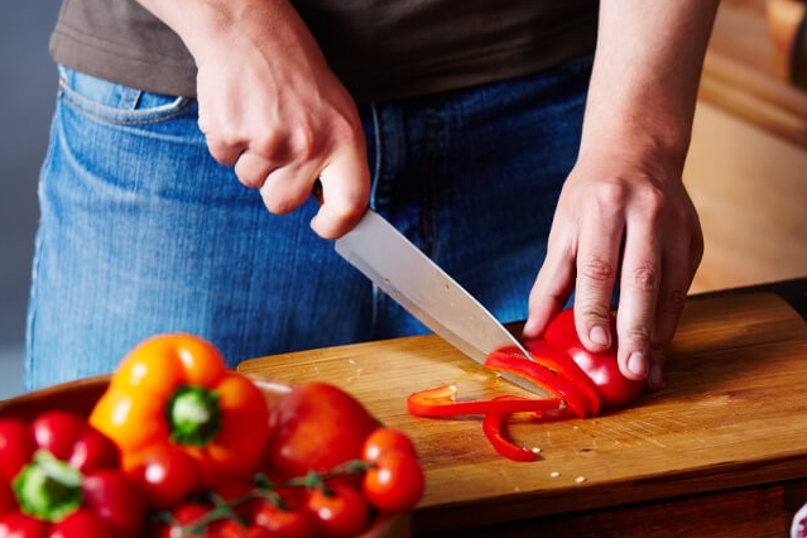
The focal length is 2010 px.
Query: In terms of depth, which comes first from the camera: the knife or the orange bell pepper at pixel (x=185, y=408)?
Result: the orange bell pepper
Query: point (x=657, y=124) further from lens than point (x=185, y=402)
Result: yes
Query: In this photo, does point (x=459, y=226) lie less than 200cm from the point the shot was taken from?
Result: yes
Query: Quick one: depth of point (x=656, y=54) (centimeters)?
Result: ~134cm
